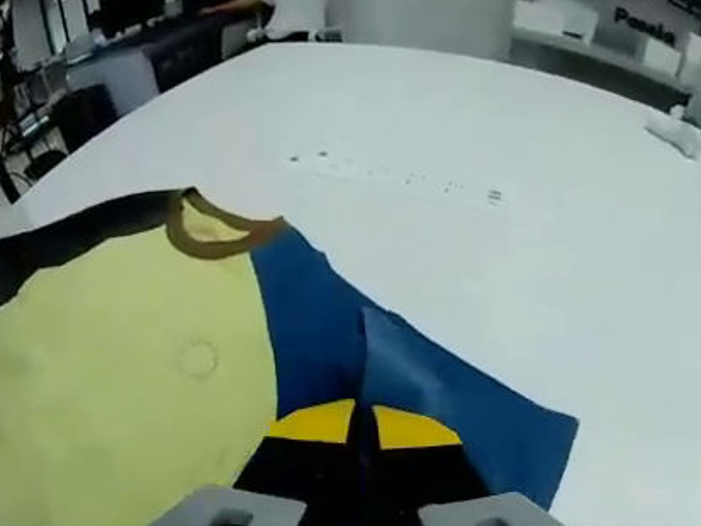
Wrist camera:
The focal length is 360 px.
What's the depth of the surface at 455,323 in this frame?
24.5 centimeters

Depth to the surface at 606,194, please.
34.1 centimeters

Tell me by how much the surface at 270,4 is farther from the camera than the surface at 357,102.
126.5 centimeters

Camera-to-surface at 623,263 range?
26.8 centimeters

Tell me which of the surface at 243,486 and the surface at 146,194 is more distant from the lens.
the surface at 146,194

